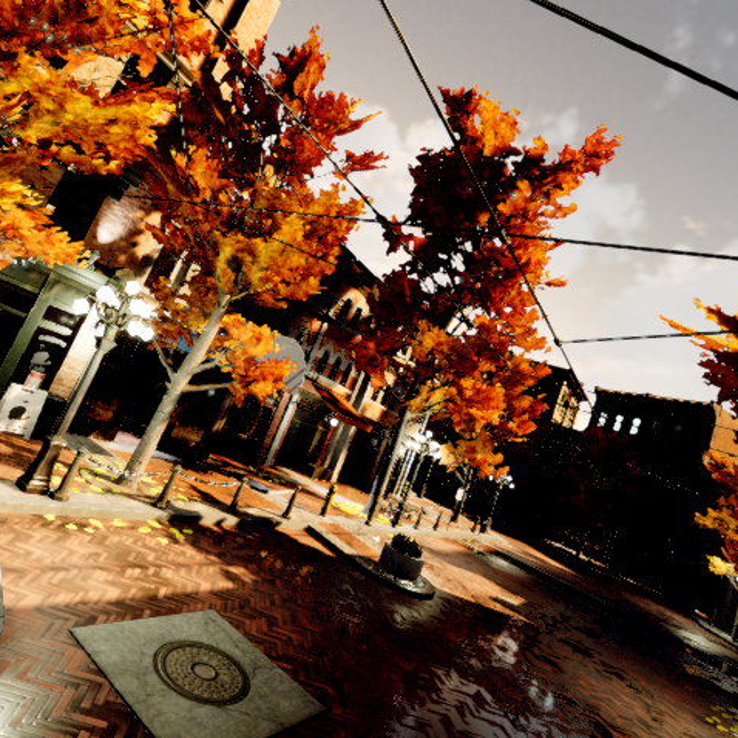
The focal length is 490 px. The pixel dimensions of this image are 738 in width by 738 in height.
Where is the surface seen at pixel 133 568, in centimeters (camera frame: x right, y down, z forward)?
(-333, 279, 714)

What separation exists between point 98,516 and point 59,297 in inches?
220

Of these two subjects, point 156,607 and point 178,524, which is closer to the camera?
point 156,607

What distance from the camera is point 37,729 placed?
3.95 m

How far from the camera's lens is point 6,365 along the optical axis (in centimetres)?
1057

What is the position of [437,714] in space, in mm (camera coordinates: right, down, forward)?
(878, 4438, 6843)

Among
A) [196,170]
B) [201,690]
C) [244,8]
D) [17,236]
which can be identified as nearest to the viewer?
[201,690]

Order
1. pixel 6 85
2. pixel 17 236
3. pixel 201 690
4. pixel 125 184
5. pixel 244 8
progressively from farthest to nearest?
pixel 244 8 → pixel 125 184 → pixel 17 236 → pixel 6 85 → pixel 201 690

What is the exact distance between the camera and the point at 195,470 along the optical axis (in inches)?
561

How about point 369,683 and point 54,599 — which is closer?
point 54,599

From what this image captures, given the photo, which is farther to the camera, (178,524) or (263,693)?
(178,524)

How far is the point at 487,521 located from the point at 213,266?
2314 centimetres

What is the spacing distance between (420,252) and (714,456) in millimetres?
23667

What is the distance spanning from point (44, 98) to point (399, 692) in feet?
29.4

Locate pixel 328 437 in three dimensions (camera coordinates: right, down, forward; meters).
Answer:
(-1.94, 3.11, 23.33)

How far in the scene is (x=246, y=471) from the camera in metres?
17.1

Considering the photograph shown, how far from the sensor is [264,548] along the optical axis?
10.4 m

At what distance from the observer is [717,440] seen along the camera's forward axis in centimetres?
3839

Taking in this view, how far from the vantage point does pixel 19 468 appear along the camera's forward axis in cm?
865

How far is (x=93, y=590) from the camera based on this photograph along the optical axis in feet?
20.2

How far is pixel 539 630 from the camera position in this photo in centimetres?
1326

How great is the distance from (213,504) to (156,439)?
2.23 metres

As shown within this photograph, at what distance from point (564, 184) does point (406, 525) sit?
47.8 feet
